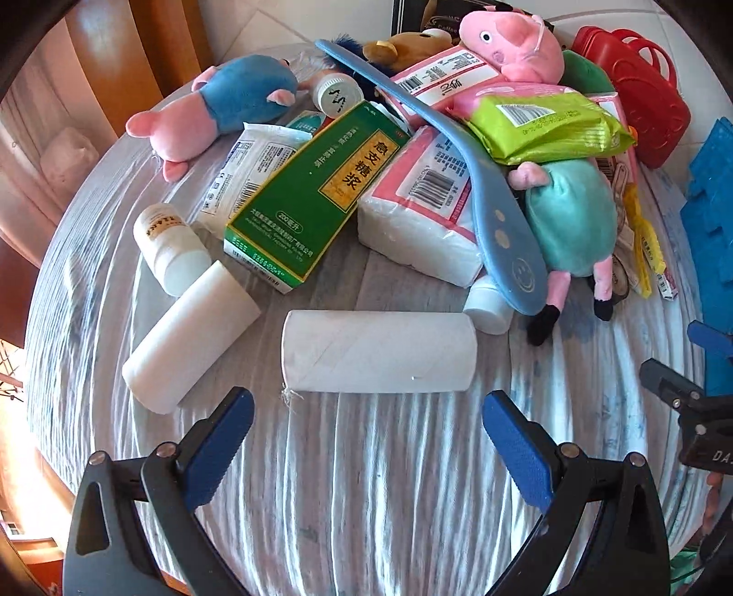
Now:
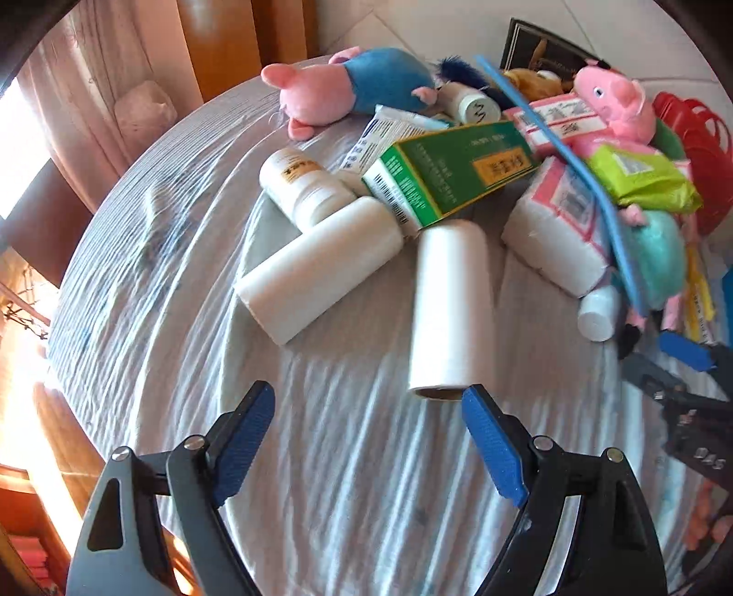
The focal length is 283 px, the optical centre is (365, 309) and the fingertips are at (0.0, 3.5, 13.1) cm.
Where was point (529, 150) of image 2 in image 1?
[398, 127]
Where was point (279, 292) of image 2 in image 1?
[156, 369]
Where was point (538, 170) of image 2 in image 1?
[400, 151]
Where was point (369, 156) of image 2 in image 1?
[224, 190]
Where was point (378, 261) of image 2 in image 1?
[238, 328]
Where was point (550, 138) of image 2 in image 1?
[414, 109]
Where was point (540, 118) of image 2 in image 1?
[410, 87]
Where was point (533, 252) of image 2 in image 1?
[393, 249]
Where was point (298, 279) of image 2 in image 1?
[170, 355]
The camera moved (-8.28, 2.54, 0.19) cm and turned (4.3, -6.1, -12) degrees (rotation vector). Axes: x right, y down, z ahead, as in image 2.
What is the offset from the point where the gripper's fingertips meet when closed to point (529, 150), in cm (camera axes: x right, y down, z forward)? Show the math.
Same point in image 1: (398, 127)
Lens distortion: too large to triangulate
Estimated depth ≈ 20.1 cm
Right of the camera ≈ 15.5 cm
Down from the camera ≈ -15.0 cm
From the fingertips = (right, down, depth) − fingertips = (15.5, -15.0, 20.1) − (0.0, 3.5, 13.1) = (15.5, -18.5, 7.0) cm
If I closed now, would that point be between the fingertips? no
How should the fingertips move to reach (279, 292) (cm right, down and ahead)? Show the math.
Same point in image 1: (156, 369)
Lens distortion: too large to triangulate
Estimated depth ≈ 15.4 cm
Right of the camera = (x − centre x) × depth ÷ focal length = (279 − 365) × 15.4 ÷ 283 = -4.7 cm
Down from the camera = (y − centre y) × depth ÷ focal length = (292 − 309) × 15.4 ÷ 283 = -0.9 cm
From the fingertips = (right, down, depth) − fingertips = (-4.7, -0.9, 15.4) − (0.0, 3.5, 13.1) = (-4.7, -4.4, 2.3) cm
If I closed now, would that point be between the fingertips? no
